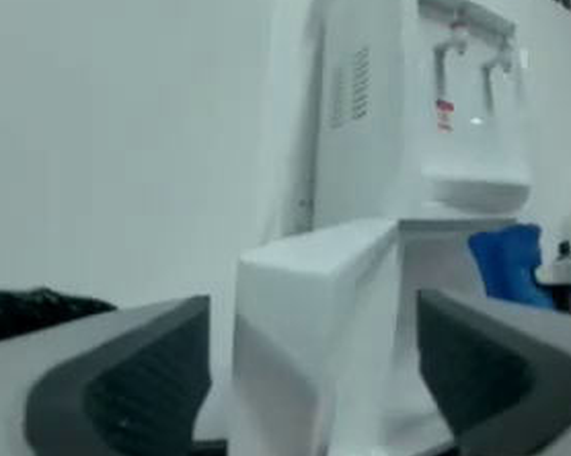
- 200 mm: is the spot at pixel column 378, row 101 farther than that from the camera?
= yes
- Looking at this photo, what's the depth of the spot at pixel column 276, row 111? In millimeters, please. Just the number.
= 560
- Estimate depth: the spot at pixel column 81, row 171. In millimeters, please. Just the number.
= 285
